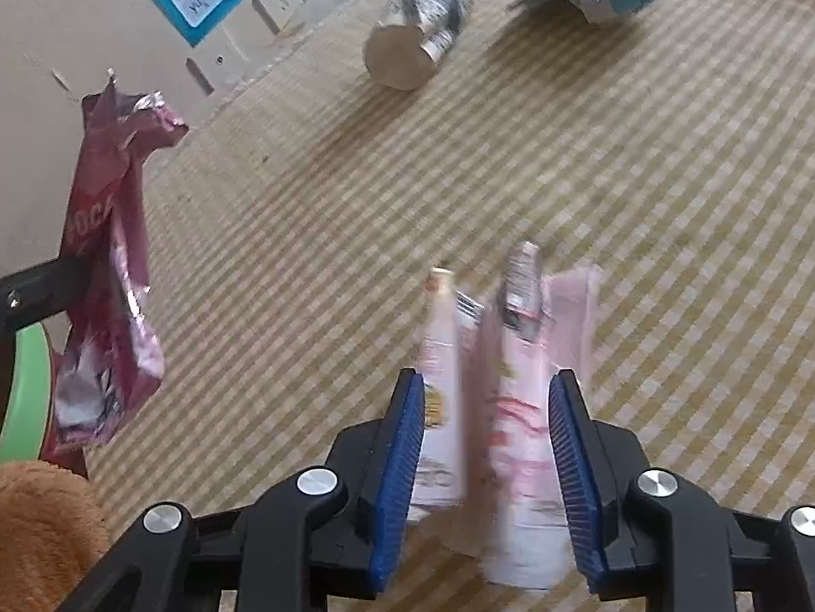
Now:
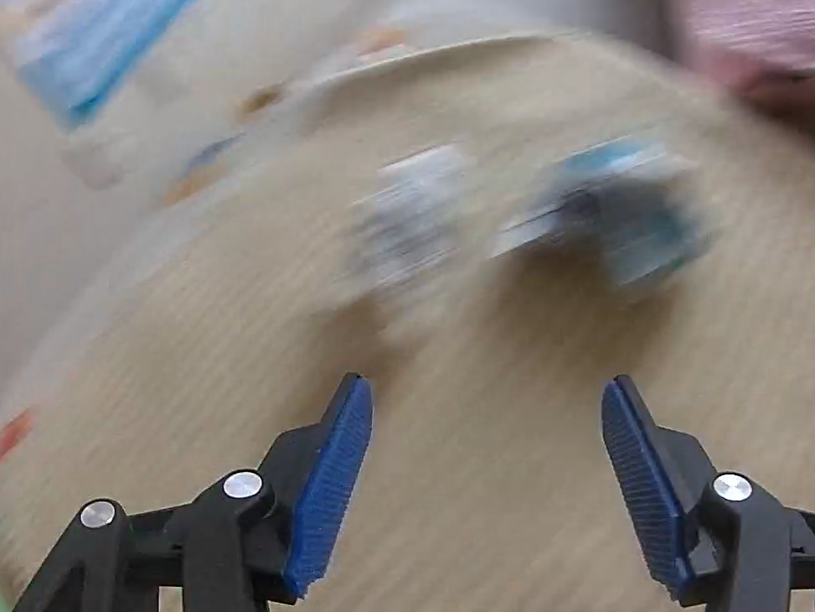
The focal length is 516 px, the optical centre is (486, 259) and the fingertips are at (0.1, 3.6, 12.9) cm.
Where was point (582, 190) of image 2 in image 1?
out of view
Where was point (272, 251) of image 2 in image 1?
[337, 51]
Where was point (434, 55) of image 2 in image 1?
out of view
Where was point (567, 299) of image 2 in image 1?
[557, 39]
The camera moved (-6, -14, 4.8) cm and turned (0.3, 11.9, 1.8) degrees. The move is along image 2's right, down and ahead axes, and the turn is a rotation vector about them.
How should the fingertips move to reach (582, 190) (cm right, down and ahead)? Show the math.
Same point in image 1: out of view, so can't triangulate
Estimated depth ≈ 22.4 cm
Right of the camera ≈ 4.3 cm
Down from the camera ≈ -3.1 cm
Offset = (right, down, depth) - fingertips = (4.3, -3.1, 22.4) - (0.1, 3.6, 12.9) = (4.2, -6.7, 9.5) cm
Between the fingers? no
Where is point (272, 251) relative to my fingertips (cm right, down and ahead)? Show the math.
Same point in image 1: (337, 51)
Lens distortion: too large to triangulate
Estimated depth ≈ 26.3 cm
Right of the camera ≈ -11.6 cm
Down from the camera ≈ -0.4 cm
Offset = (right, down, depth) - fingertips = (-11.6, -0.4, 26.3) - (0.1, 3.6, 12.9) = (-11.7, -4.0, 13.4) cm
Between the fingers? no
